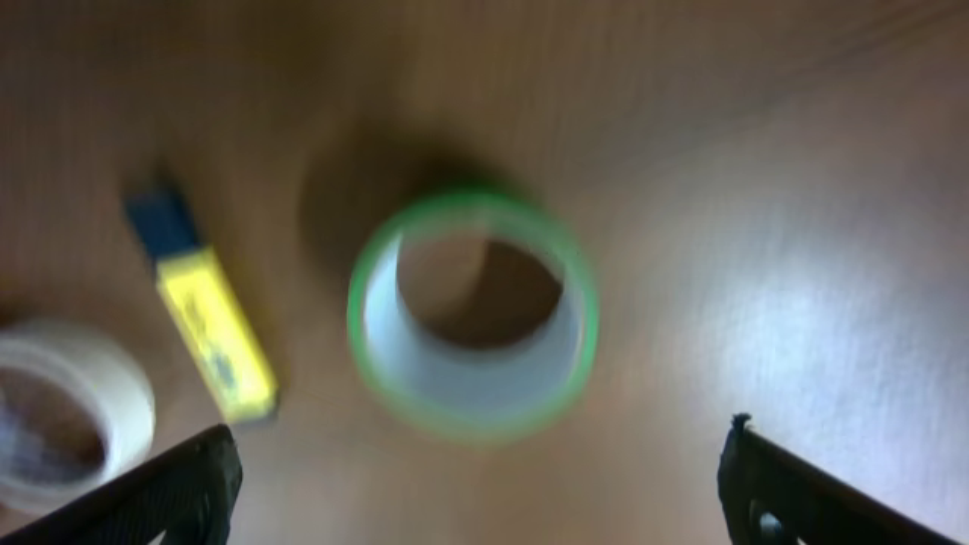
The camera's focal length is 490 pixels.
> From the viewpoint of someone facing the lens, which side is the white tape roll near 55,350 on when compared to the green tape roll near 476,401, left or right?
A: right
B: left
A: right
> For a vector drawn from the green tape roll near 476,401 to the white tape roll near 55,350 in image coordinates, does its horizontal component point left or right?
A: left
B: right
A: left
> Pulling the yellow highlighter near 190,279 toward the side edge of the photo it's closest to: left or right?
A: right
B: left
B: left
